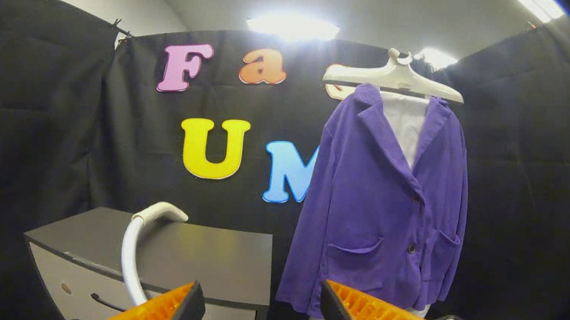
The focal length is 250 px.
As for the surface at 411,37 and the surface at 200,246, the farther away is the surface at 411,37.
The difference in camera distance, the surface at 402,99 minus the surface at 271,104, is -23.1 in.
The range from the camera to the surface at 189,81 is 41.7 in.
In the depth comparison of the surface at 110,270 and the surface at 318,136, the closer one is the surface at 110,270.
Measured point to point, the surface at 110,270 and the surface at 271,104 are 37.9 in apart.
